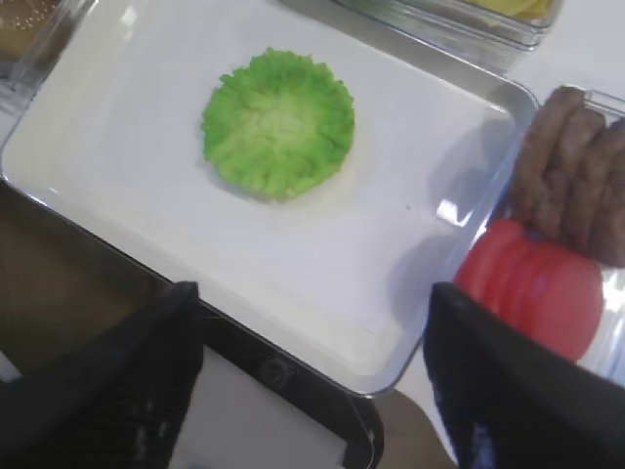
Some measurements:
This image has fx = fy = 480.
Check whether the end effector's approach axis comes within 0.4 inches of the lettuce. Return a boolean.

False

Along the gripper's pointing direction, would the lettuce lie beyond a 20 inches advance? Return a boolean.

False

